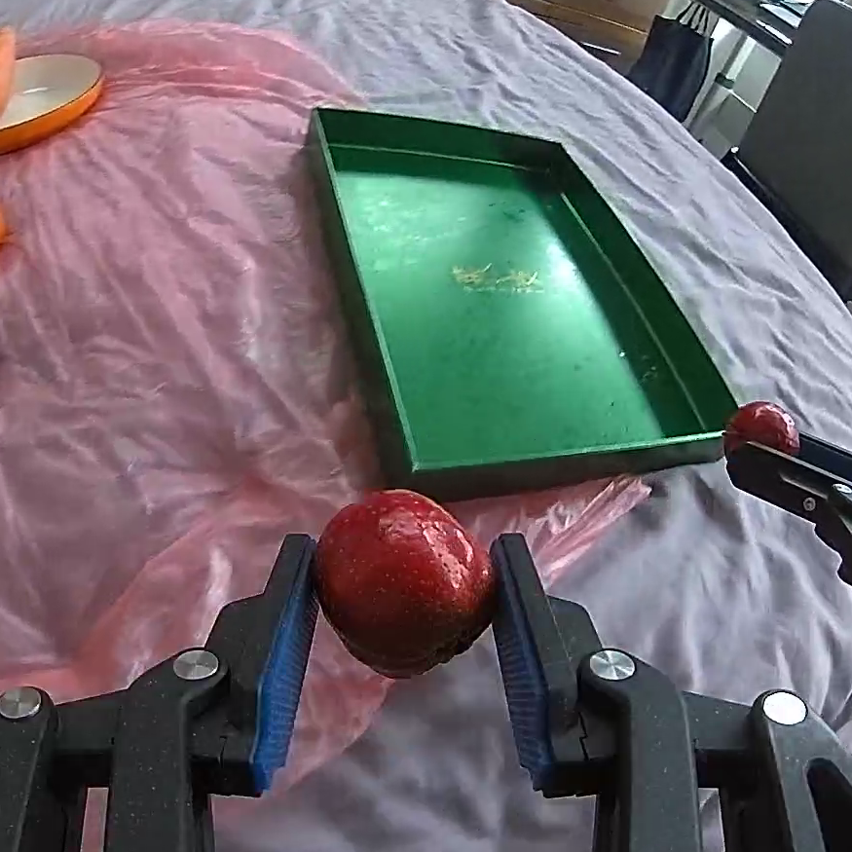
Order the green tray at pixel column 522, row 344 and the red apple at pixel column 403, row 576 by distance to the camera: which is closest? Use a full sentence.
Between the green tray at pixel column 522, row 344 and the red apple at pixel column 403, row 576, the one closer to the camera is the red apple.

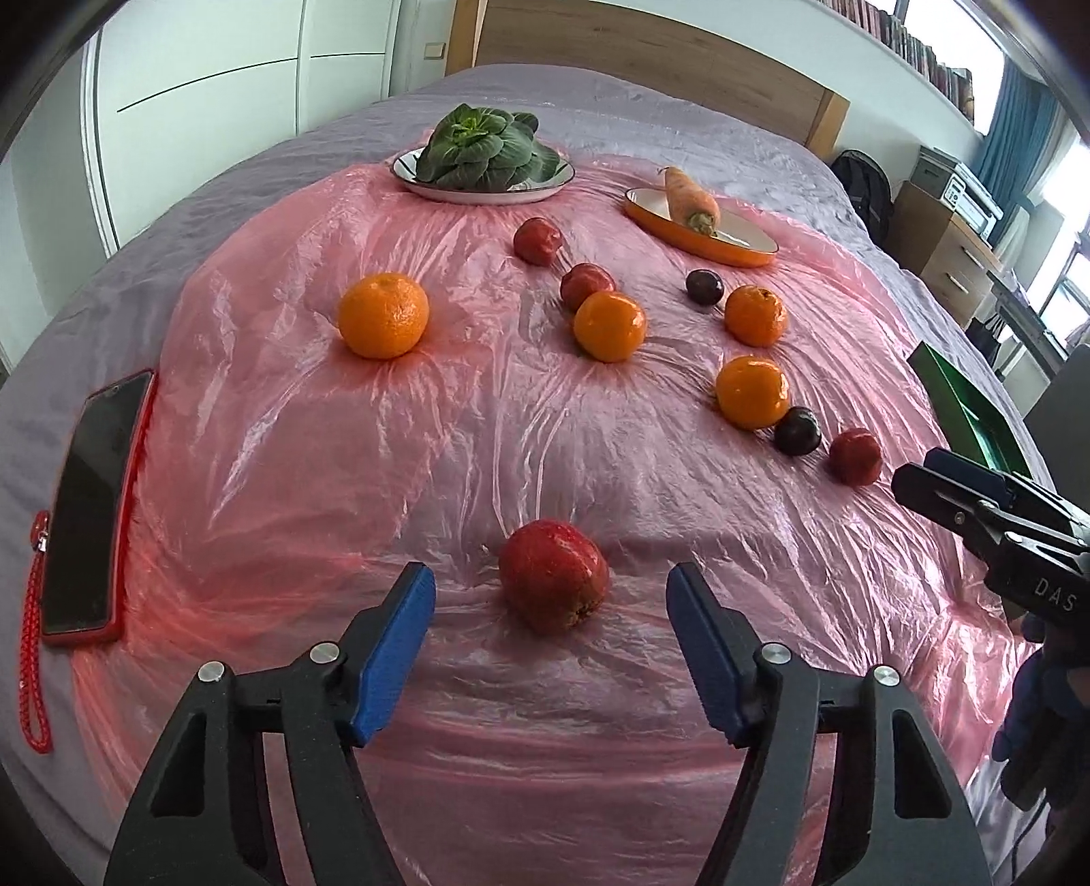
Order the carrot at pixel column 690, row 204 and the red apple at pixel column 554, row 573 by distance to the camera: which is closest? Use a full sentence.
Between the carrot at pixel column 690, row 204 and the red apple at pixel column 554, row 573, the one closer to the camera is the red apple.

